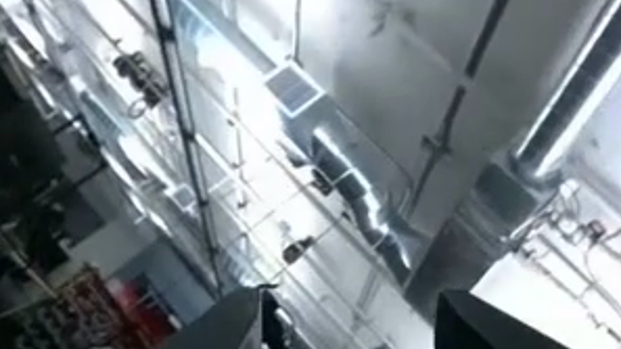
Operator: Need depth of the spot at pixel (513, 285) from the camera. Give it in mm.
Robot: 3685 mm.
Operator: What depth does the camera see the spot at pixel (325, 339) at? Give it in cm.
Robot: 526.3 cm.
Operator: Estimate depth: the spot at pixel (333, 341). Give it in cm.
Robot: 526.5 cm.
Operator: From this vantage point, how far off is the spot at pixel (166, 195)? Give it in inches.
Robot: 197.1 in.
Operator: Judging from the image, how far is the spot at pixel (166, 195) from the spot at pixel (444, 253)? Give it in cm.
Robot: 218.7 cm.
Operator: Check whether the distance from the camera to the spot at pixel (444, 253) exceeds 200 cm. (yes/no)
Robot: Yes.
